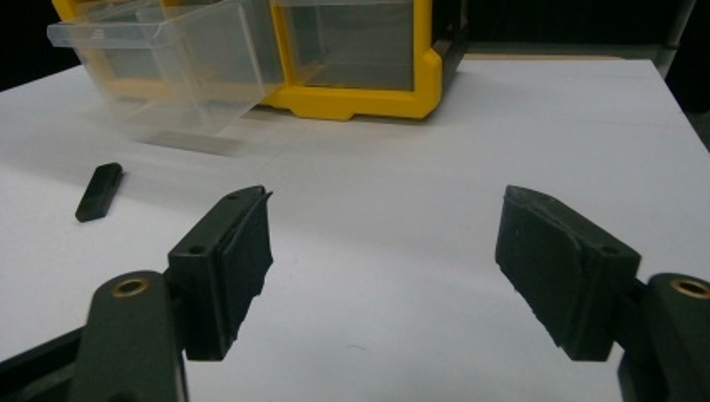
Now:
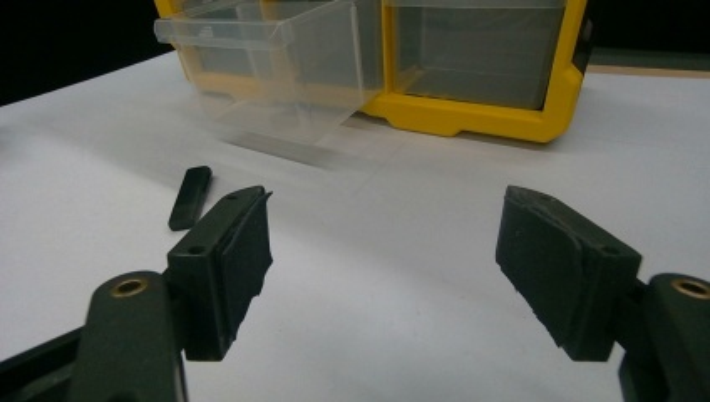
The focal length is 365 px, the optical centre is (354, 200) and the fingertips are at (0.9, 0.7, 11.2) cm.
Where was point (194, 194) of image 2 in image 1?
[102, 187]
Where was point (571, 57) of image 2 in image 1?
[430, 43]
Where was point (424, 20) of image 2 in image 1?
[319, 20]
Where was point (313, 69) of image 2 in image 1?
[210, 67]
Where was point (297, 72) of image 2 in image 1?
[187, 69]
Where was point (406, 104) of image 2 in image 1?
[306, 95]
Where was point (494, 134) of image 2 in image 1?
[384, 116]
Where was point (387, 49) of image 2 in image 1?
[284, 46]
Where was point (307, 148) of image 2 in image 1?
[215, 140]
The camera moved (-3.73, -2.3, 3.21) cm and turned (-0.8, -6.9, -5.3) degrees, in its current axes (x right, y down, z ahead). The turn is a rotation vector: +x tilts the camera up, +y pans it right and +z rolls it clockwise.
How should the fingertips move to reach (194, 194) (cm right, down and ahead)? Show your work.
Same point in image 1: (102, 187)
Lens distortion: small
Corrected for the turn = (102, 187) rotated by (0.8, 6.9, 5.3) degrees = (164, 163)
Parallax in y = 163 - 194 = -31 px
Pixels from centre = 163 - 200 = -37 px
Depth = (focal length * move down - pixels from centre * move ahead) / parallax = (365 * (-2.3) - (-37) * 3.21) / (-31) = (-839.5 - (-118.77)) / (-31) = -720.73 / (-31) = 23.2 cm
Right of the camera = (x - centre x) * depth / focal length = (194 - 354) * 23.2 / 365 = -10.2 cm
Down from the camera = (y - centre y) * depth / focal length = (194 - 200) * 23.2 / 365 = -0.4 cm
Offset = (right, down, depth) - fingertips = (-10.2, -0.4, 23.2) - (0.9, 0.7, 11.2) = (-11.1, -1.1, 12.0) cm
Would closing now pinch that exact spot? no
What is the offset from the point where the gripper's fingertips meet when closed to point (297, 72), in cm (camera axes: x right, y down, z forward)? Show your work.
Same point in image 1: (187, 69)
Lens distortion: small
Corrected for the turn = (187, 69) rotated by (0.8, 6.9, 5.3) degrees = (249, 57)
Parallax in x = 249 - 297 = -48 px
Pixels from centre = 249 - 354 = -105 px
Depth = (focal length * move right - pixels from centre * move ahead) / parallax = (365 * (-3.73) - (-105) * 3.21) / (-48) = (-1361.45 - (-337.05)) / (-48) = -1024.4 / (-48) = 21.3 cm
Right of the camera = (x - centre x) * depth / focal length = (297 - 354) * 21.3 / 365 = -3.3 cm
Down from the camera = (y - centre y) * depth / focal length = (72 - 200) * 21.3 / 365 = -7.5 cm
Offset = (right, down, depth) - fingertips = (-3.3, -7.5, 21.3) - (0.9, 0.7, 11.2) = (-4.2, -8.2, 10.1) cm
Would closing now pinch that exact spot? no
